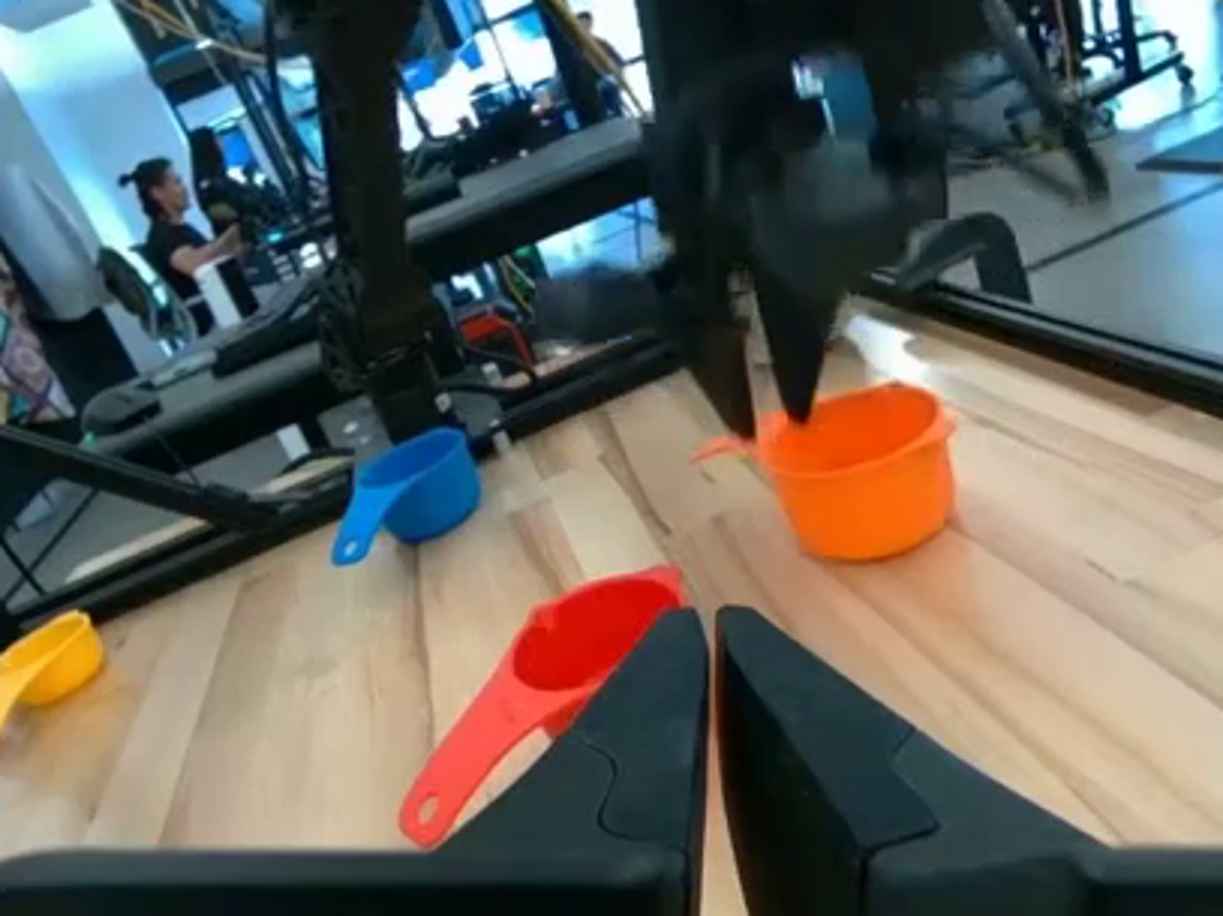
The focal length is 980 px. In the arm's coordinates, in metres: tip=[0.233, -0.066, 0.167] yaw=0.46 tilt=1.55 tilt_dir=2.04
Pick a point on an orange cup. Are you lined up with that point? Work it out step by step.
Orange cup: at (854, 497)
Spot straight below the gripper: below the picture
Error right in the picture ~ 0.049 m
Error up in the picture ~ 0.296 m
Picture right, in the arm's axes = (cos(yaw), sin(yaw)) = (cos(0.46), sin(0.46)) = (0.896, 0.444)
Picture up, in the arm's axes = (-sin(yaw), cos(yaw)) = (-0.444, 0.896)
Move = error right * picture right + error up * picture up = 0.049 * (0.896, 0.444) + 0.296 * (-0.444, 0.896) = (-0.088, 0.287) m
Goal = tip + move = (0.233, -0.066) + (-0.088, 0.287) = (0.145, 0.221) m
Length of the move = sqrt((-0.088)**2 + 0.287**2) = 0.300 m
Lined up (within 0.02 m)? 0.300 >= 0.02, so no
